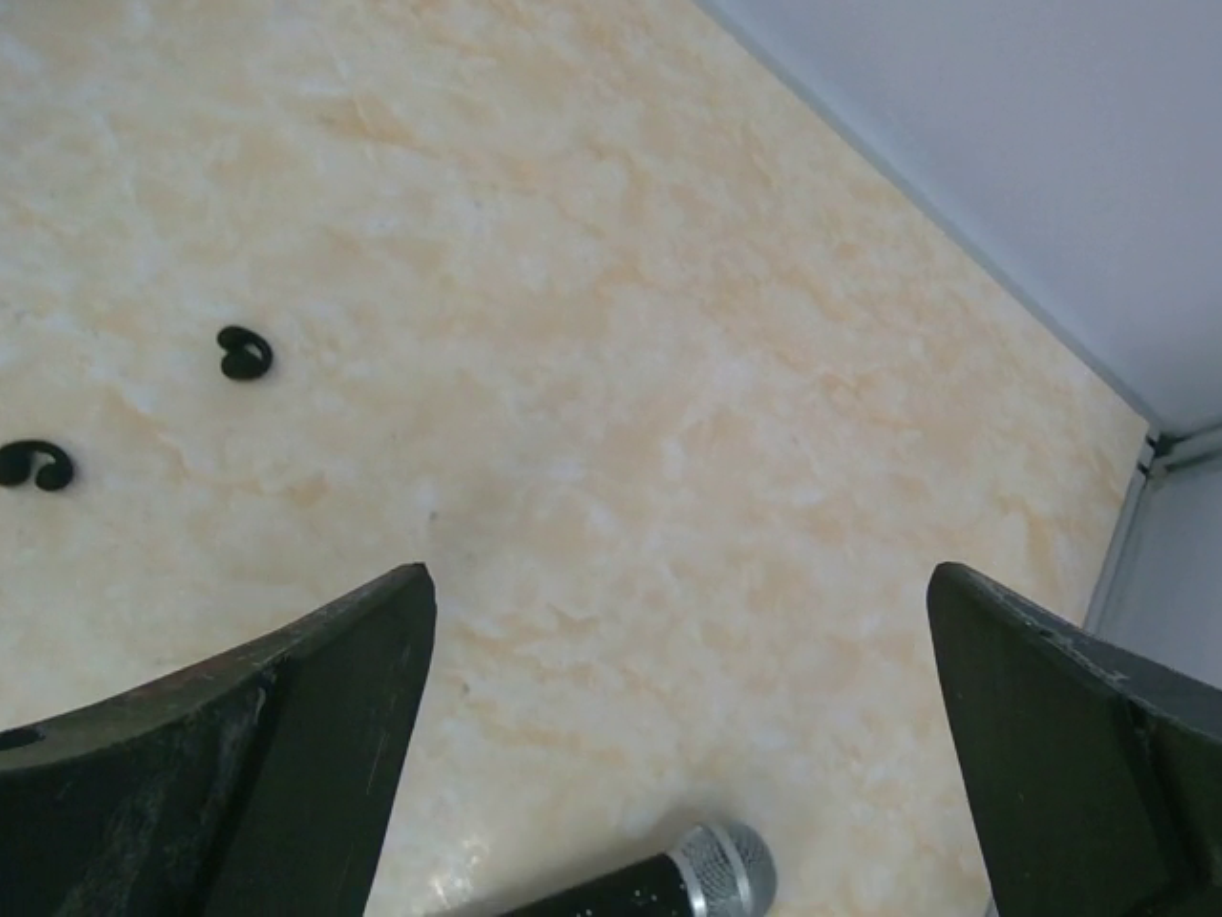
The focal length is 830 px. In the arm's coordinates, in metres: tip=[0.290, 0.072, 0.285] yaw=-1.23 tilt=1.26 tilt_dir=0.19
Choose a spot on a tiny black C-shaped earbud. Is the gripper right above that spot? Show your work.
Tiny black C-shaped earbud: at (14, 457)
Going straight down, the gripper lands at: (439, 697)
Offset right in the picture ~ -0.180 m
Offset up in the picture ~ 0.086 m
Picture right, in the arm's axes = (cos(yaw), sin(yaw)) = (cos(-1.23), sin(-1.23)) = (0.334, -0.942)
Picture up, in the arm's axes = (-sin(yaw), cos(yaw)) = (0.942, 0.334)
Move = offset right * picture right + offset up * picture up = -0.180 * (0.334, -0.942) + 0.086 * (0.942, 0.334) = (0.021, 0.198) m
New position = tip + move = (0.290, 0.072) + (0.021, 0.198) = (0.311, 0.270) m
Length of the move = sqrt(0.021**2 + 0.198**2) = 0.199 m
Lined up (within 0.02 m)? 0.199 >= 0.02, so no
